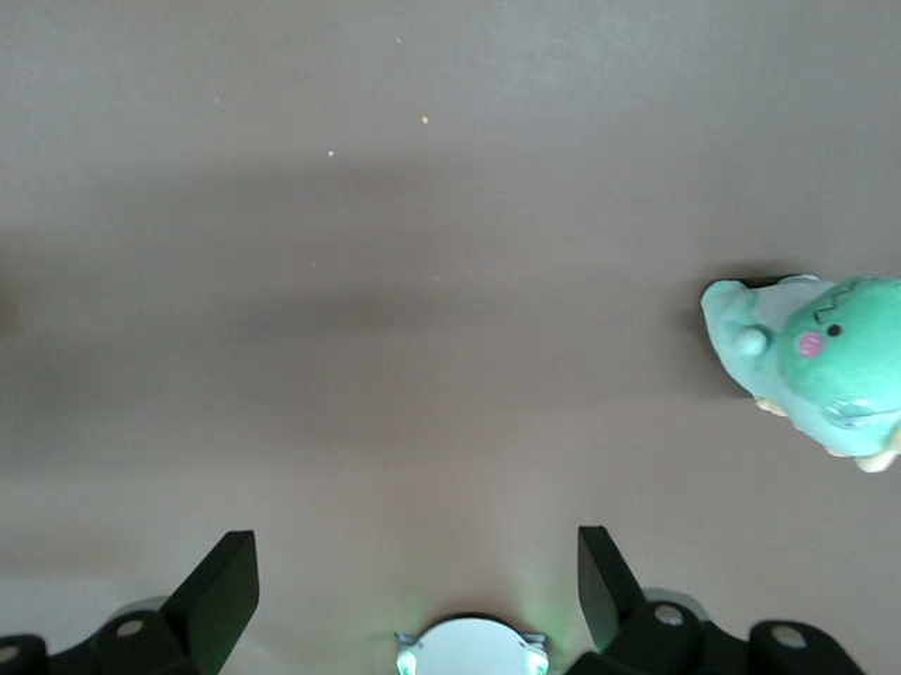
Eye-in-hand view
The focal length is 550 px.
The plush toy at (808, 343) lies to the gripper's right.
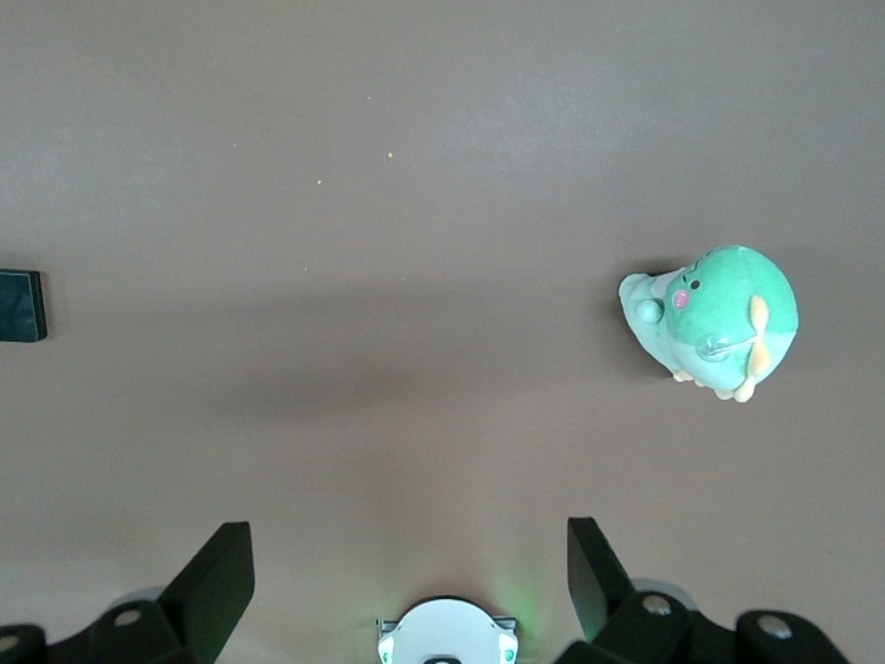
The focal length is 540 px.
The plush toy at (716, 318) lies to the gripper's right.
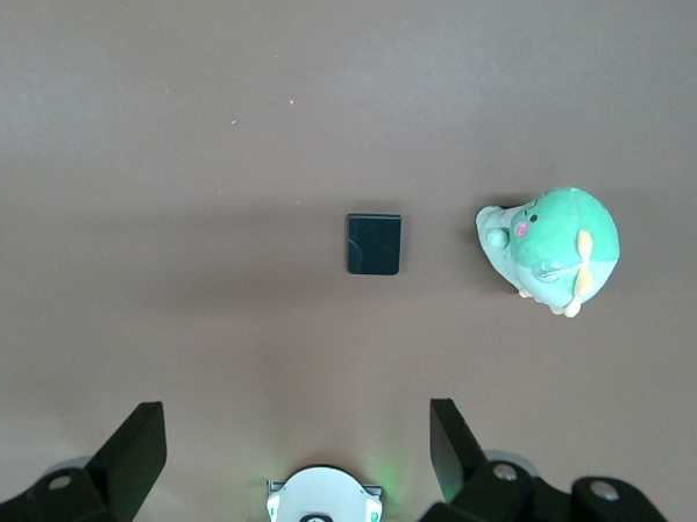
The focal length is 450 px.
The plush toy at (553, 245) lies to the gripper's right.
